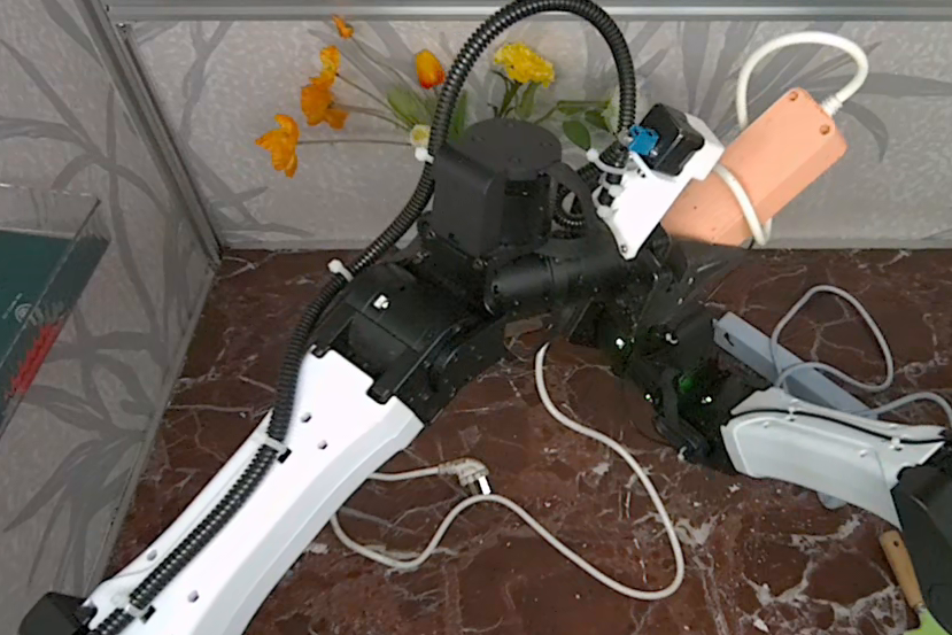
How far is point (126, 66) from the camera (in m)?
1.00
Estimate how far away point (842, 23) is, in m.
1.02
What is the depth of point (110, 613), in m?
0.41
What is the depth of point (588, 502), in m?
0.97
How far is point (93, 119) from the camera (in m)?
0.98
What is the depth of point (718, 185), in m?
0.57
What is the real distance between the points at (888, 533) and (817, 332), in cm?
30.2
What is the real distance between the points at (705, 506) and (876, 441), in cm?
41.0
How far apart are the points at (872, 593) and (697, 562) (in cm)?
18.8
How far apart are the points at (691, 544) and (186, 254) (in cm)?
81.8
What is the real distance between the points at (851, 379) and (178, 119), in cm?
92.1
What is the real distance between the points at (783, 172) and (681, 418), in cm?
24.5
